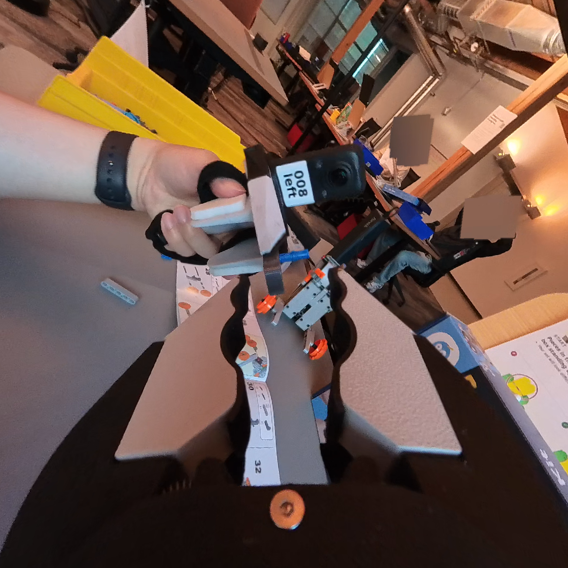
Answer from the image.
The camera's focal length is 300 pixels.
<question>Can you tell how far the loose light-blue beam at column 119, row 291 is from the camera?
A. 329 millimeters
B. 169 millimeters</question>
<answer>A.</answer>
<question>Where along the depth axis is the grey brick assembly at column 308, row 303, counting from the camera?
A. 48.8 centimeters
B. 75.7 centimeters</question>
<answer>A.</answer>
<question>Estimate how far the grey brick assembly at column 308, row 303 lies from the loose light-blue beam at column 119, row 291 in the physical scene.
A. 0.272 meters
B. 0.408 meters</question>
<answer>A.</answer>
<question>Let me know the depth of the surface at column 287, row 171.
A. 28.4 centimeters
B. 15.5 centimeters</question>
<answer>A.</answer>
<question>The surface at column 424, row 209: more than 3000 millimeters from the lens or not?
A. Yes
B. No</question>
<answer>B.</answer>
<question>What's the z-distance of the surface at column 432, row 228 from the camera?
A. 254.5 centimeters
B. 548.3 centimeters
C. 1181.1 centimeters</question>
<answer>A.</answer>
